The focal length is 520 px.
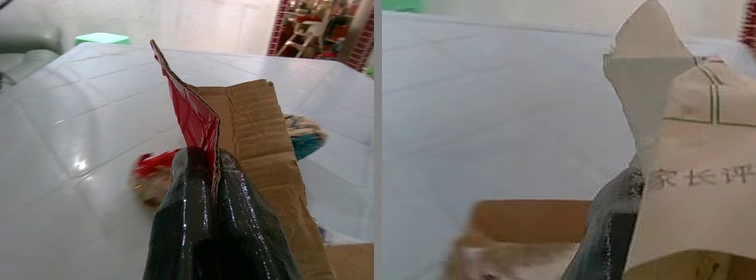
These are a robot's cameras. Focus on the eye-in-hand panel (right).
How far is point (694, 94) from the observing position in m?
0.072

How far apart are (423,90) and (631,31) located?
40.8cm

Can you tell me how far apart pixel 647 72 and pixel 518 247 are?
180 mm

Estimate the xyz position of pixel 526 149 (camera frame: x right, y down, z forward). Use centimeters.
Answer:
(-3.0, 0.7, 38.7)

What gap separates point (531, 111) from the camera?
45.3 centimetres

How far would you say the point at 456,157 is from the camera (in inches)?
14.72

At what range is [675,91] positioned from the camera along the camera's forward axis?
7.4cm

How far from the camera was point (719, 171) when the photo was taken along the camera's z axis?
2.43 inches

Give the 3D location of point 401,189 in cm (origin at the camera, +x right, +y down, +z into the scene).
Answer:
(-10.3, 3.1, 33.3)

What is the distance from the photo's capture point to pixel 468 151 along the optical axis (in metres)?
0.383

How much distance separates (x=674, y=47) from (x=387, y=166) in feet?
0.985

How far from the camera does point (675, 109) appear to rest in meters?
0.071

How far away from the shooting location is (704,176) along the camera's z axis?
0.062m

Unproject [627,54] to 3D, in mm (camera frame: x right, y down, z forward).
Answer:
(11, -16, 99)

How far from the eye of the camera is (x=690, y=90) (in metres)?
0.073
